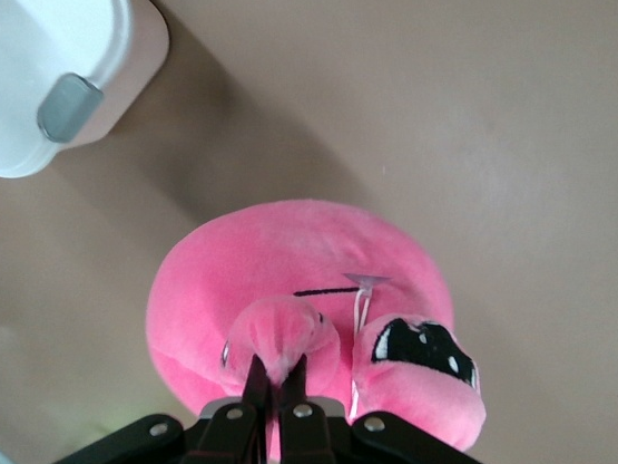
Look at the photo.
1. depth from camera for point (370, 454)
105 mm
2. At what distance from the camera does the box @ (39, 40) appear?
369 mm
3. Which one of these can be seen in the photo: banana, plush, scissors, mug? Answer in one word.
Plush
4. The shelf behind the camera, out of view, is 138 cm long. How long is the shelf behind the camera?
138 cm
5. Range to point (511, 70)?
457 mm
6. How much farther from the viewer is point (61, 289) than point (62, 144)?
211 mm
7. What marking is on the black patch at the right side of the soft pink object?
White spots
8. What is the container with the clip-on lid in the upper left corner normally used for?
Storing things, such as food
